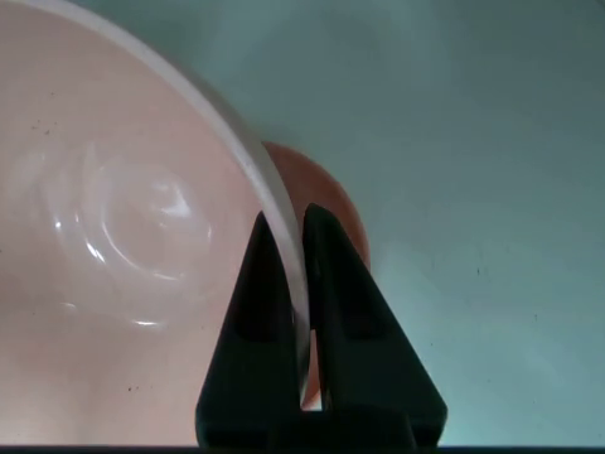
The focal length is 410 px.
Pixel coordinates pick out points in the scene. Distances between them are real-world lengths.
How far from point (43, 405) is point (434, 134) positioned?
0.234m

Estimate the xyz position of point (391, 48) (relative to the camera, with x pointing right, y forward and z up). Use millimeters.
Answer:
(53, 255, 108)

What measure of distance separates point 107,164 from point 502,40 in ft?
0.751

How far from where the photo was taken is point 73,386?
15.0 centimetres

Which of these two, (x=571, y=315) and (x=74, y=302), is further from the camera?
(x=571, y=315)

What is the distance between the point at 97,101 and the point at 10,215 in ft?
0.198

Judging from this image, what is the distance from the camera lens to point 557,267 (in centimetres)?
24.1

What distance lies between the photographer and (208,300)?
152mm

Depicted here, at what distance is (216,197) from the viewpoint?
0.457 feet

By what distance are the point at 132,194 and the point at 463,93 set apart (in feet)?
0.642

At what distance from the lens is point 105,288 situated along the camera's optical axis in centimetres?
15.9

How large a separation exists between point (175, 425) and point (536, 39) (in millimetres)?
272

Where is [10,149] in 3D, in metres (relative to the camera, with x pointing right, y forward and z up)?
(-0.103, 0.137, 0.027)

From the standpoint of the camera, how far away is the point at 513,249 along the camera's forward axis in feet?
0.792

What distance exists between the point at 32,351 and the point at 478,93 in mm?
259

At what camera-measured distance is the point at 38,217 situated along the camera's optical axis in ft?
0.493

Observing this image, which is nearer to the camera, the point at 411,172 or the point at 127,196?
the point at 127,196

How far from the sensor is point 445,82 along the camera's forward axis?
0.249 m

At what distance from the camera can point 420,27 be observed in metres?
0.253

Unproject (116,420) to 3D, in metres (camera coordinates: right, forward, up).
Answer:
(-0.068, 0.145, -0.071)
